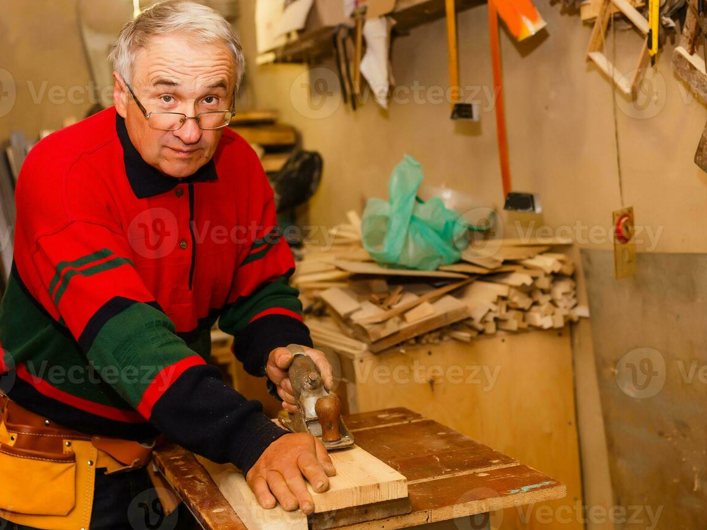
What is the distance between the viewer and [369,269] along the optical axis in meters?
3.19

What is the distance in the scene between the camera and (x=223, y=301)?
7.05 ft

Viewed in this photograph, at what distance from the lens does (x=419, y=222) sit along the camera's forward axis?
10.3 ft

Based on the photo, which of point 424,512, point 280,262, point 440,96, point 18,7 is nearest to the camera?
point 424,512

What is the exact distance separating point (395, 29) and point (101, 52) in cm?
274

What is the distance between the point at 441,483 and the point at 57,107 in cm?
497

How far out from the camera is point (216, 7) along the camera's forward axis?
6.19 m

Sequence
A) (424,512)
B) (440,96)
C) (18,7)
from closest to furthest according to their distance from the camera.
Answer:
(424,512) < (440,96) < (18,7)

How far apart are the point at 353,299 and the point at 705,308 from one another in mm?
1309

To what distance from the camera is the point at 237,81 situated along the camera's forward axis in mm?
1916

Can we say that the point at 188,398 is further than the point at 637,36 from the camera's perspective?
No

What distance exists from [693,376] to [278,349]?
1434 millimetres

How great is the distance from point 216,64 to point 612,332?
1788 millimetres

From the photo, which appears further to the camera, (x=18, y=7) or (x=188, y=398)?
(x=18, y=7)

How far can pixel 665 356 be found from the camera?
8.76 feet

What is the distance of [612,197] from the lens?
2857 mm

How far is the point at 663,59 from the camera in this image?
8.36 ft

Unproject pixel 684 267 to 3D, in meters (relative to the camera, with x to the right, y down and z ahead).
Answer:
(1.06, 0.01, 2.56)

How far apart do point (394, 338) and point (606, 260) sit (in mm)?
805

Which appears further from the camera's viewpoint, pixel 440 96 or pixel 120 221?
pixel 440 96

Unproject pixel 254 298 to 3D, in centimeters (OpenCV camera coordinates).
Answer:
(-26, 9, 213)

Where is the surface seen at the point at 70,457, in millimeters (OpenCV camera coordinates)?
(-686, 467, 1959)

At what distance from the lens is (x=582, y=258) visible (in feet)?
9.74
